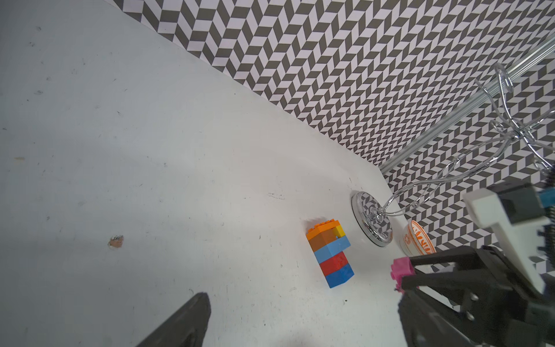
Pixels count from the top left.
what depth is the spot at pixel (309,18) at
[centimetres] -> 41 centimetres
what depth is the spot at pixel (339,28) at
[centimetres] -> 44 centimetres
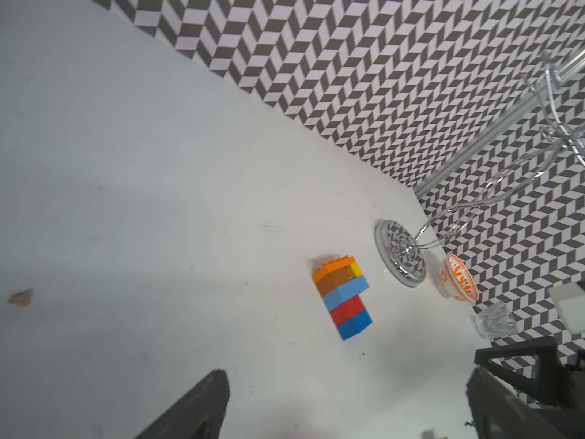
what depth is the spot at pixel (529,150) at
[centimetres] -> 62 centimetres
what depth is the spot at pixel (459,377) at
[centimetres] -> 38 centimetres
